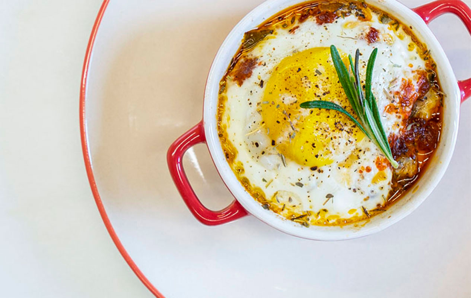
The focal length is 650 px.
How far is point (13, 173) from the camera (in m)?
0.304
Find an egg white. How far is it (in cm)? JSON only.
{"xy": [331, 176], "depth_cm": 26.4}
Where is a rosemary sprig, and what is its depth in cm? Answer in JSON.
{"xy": [359, 101], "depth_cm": 25.2}
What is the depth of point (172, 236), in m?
0.289
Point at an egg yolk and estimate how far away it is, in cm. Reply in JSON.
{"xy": [307, 123], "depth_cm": 25.6}
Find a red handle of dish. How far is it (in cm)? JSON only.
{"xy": [186, 186], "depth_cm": 25.7}
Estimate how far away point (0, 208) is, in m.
0.306
